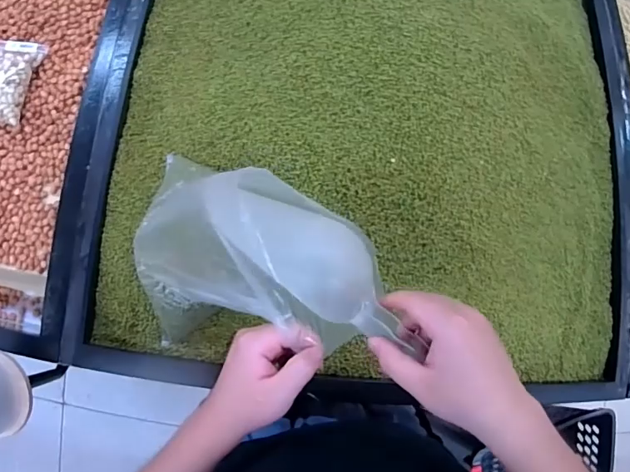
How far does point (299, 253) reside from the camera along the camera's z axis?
1.349ft

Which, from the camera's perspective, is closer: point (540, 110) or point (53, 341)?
point (53, 341)

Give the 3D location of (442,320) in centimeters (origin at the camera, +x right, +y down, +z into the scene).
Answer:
(9.9, 6.6, 38.7)

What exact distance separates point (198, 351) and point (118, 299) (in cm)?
12.0

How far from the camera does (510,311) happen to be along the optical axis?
0.66 meters

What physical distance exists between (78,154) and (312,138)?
0.30 meters

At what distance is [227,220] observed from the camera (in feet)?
1.34

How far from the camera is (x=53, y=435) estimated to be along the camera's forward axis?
1.26 meters

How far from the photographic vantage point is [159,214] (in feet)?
1.77

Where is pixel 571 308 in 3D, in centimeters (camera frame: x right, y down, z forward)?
(37.3, 10.9, 67.4)

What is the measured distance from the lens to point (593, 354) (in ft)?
2.18

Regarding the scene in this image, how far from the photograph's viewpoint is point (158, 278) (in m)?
0.56

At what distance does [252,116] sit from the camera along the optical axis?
0.65 m

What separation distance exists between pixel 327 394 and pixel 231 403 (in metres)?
0.32

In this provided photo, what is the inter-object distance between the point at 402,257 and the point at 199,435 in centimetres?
33.6

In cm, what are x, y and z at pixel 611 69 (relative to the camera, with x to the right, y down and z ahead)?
(50.0, -26.9, 72.0)

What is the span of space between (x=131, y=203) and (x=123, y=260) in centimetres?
7.5

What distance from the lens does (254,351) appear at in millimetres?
427

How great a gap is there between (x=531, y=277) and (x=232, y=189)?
18.71 inches
